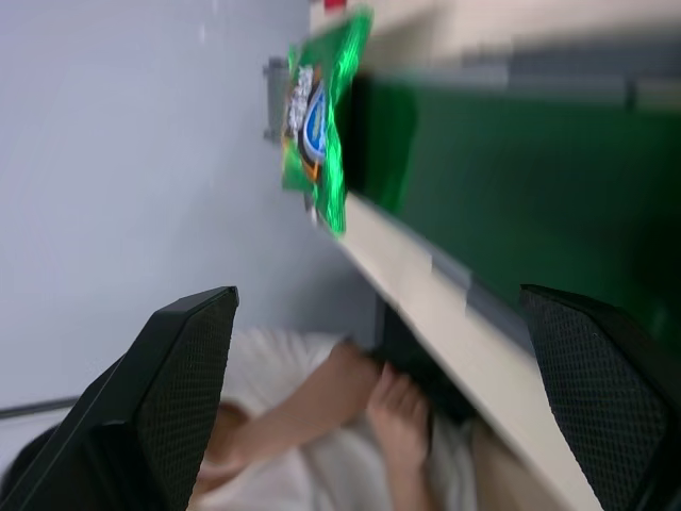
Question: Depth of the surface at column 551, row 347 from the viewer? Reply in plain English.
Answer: Somewhere near 8.8 centimetres.

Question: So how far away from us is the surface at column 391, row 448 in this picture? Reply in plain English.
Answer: That's 56.6 centimetres.

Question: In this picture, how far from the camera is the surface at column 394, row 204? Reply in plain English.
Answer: It's 26.1 centimetres away.

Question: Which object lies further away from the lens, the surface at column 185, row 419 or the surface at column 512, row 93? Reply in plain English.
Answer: The surface at column 512, row 93, it's more distant.

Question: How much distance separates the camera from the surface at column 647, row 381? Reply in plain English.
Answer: That's 6.1 centimetres.

